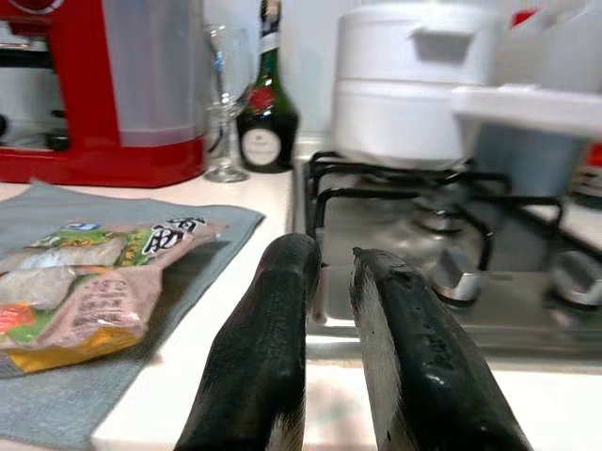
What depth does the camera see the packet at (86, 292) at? 0.201 metres
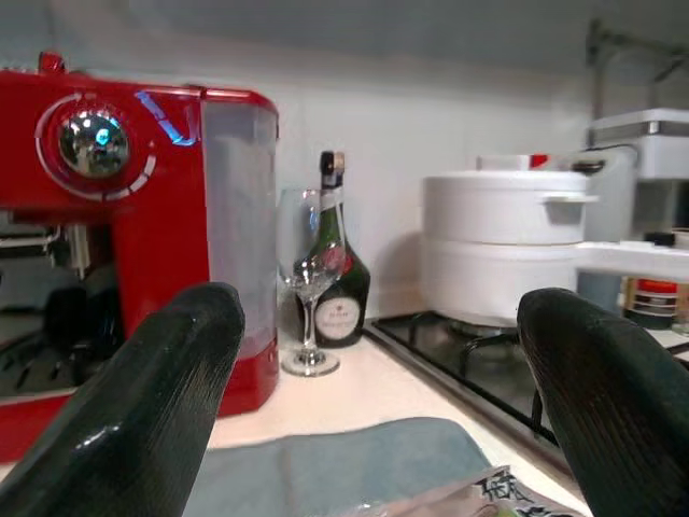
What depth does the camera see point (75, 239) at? 0.366 metres
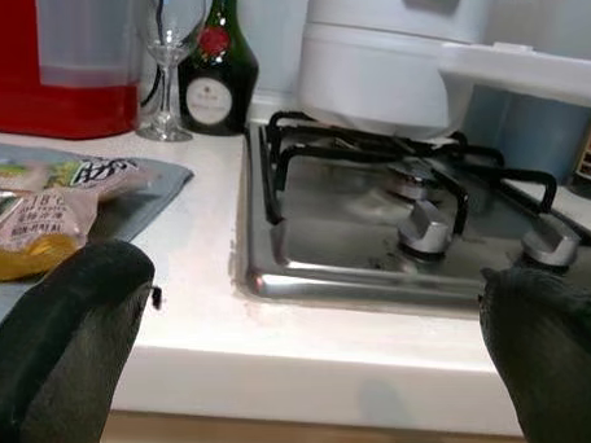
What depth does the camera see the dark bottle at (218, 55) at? 0.599 metres
